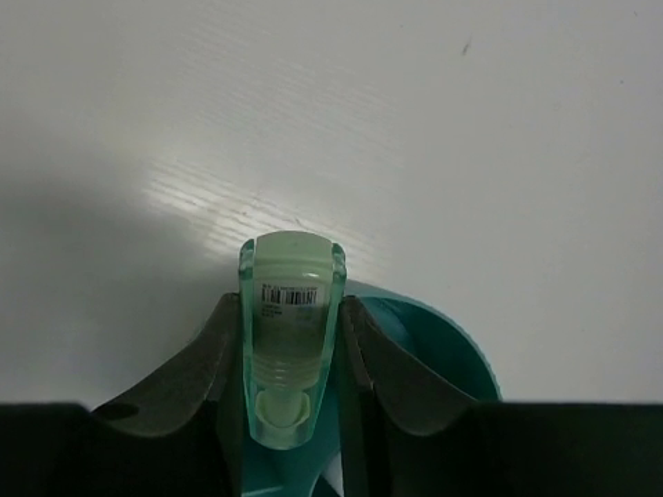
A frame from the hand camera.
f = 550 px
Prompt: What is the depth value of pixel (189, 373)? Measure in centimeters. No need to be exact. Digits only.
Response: 9

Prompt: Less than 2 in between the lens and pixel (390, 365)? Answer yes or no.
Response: No.

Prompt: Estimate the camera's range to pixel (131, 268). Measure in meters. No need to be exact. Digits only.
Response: 0.27

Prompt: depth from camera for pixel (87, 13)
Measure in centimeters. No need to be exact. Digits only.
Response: 26

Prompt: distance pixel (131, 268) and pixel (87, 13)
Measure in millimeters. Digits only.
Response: 129

